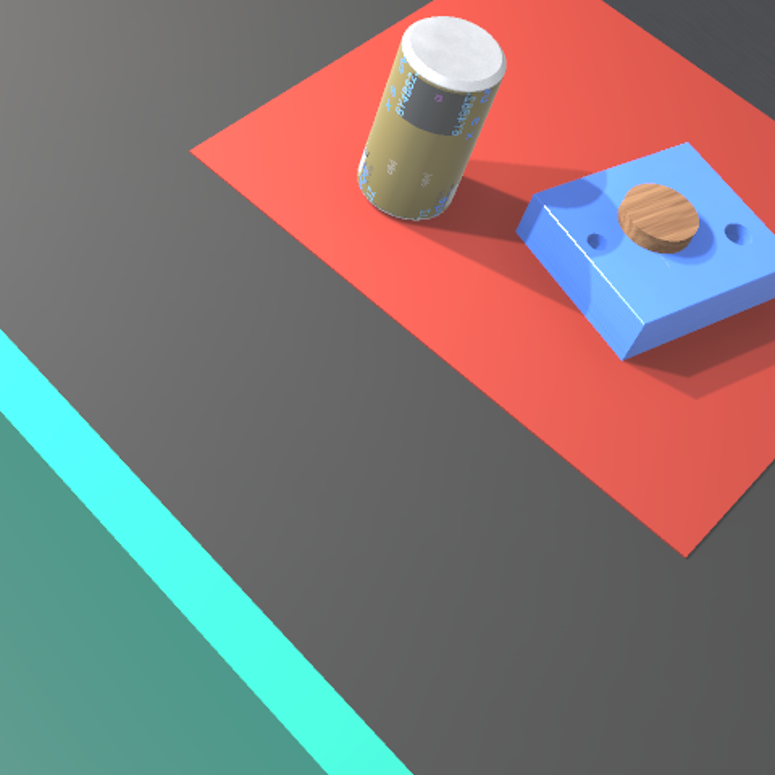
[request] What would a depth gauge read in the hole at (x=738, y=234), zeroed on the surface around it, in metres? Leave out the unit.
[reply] 0.01
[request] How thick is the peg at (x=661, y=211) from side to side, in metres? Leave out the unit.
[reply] 0.05
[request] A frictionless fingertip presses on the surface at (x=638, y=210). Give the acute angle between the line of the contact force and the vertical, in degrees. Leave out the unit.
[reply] 0
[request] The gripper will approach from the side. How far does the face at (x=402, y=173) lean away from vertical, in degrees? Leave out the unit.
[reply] 0
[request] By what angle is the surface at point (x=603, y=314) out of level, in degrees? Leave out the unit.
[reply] 90
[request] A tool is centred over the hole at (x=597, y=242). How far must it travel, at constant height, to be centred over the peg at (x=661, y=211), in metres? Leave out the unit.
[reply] 0.05
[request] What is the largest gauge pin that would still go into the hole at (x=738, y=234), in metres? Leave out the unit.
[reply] 0.02
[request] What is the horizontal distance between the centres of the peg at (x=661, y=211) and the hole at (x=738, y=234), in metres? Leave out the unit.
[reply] 0.06
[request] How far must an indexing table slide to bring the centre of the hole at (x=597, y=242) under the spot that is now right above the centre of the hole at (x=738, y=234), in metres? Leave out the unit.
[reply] 0.10
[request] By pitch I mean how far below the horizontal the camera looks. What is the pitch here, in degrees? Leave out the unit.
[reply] 50
